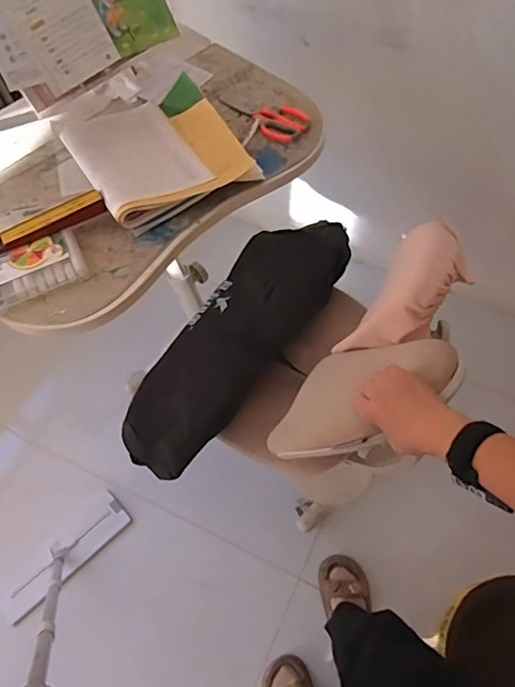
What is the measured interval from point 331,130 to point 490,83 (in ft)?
1.460

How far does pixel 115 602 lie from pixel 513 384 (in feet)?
4.595

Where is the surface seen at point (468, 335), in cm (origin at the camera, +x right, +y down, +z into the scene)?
(71.1, -2.8, 170.7)

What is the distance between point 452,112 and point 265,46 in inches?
20.67

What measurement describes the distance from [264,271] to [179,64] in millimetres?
514

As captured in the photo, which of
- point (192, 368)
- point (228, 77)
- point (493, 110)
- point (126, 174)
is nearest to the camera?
point (126, 174)

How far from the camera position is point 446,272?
0.685 meters

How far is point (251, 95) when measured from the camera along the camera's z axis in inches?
42.56

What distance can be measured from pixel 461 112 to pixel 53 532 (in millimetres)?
1571

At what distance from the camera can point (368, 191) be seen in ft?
5.423

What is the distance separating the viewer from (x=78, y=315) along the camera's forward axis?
0.850 meters

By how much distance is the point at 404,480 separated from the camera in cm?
141.9

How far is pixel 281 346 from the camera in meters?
1.057

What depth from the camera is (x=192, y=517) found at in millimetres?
1468

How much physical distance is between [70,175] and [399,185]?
1.026m

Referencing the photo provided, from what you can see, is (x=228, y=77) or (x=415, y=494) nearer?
(x=228, y=77)

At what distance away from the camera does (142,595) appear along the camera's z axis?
141.3 cm

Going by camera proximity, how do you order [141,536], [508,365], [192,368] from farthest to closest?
[508,365] → [141,536] → [192,368]

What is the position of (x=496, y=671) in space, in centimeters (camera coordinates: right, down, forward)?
(54.0, 74.1, 113.1)

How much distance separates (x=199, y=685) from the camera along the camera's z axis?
1.332 metres

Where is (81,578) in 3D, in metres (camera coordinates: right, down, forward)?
(-0.484, 0.644, 1.393)

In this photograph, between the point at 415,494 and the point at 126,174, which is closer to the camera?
the point at 126,174

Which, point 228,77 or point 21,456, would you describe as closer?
point 228,77
